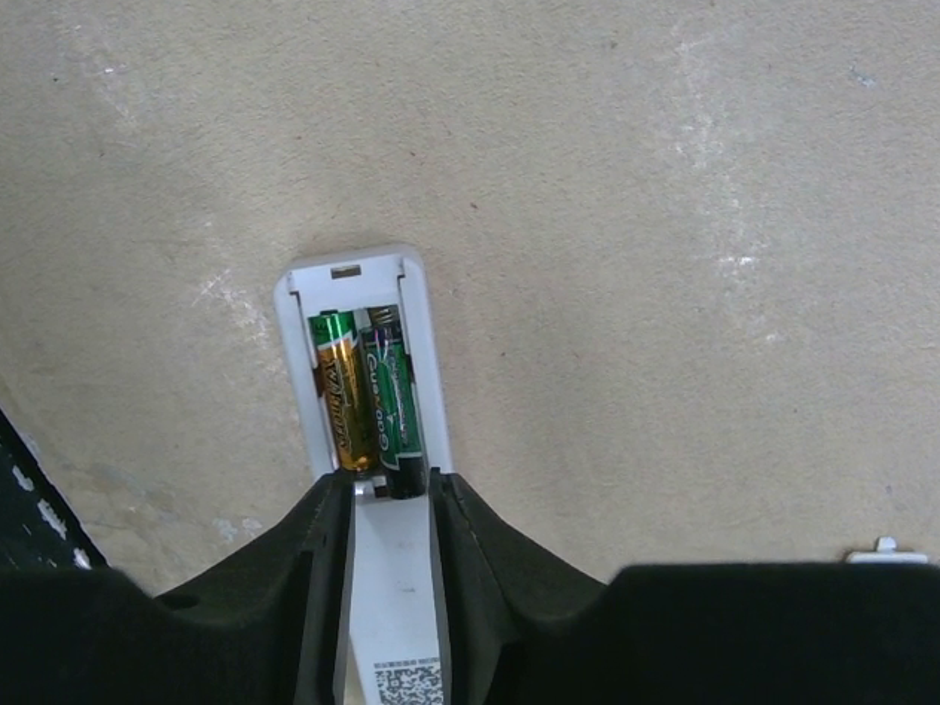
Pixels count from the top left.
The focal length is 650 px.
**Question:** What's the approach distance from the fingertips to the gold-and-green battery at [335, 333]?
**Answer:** Still 2.5 centimetres.

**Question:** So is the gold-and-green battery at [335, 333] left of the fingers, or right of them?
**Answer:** My answer: left.

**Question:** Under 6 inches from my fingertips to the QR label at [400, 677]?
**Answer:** yes

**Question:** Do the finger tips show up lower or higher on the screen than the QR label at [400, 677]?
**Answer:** The finger tips are higher in the image.

